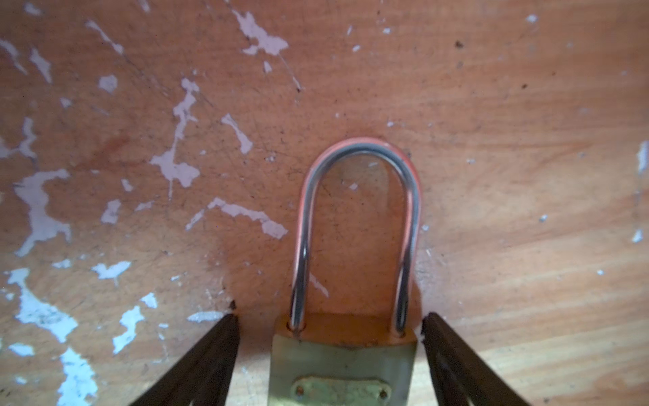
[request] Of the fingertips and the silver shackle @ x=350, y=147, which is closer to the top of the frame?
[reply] the silver shackle @ x=350, y=147
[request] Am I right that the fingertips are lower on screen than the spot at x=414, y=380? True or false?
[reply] false
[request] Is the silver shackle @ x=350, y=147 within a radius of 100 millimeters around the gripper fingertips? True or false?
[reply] true
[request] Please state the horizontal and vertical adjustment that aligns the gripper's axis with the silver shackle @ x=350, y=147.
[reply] right 0.9 centimeters, then up 6.4 centimeters
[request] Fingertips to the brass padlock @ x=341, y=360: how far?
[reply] roughly 1.3 centimeters
